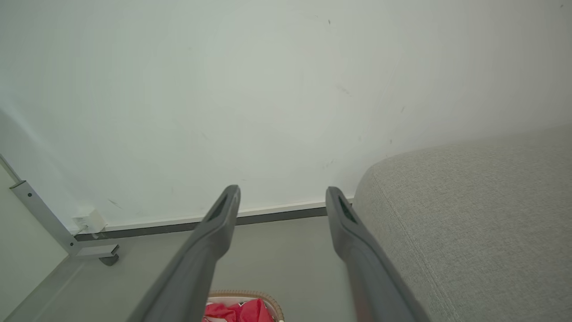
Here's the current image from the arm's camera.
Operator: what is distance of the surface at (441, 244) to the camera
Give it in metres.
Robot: 0.245 m
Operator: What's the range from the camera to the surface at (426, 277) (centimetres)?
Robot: 23.3 cm
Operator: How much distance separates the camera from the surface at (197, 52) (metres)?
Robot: 0.562 m
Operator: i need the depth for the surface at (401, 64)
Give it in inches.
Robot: 21.6 in
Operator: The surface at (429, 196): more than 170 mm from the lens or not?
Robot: yep
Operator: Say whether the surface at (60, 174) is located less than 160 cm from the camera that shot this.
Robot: yep
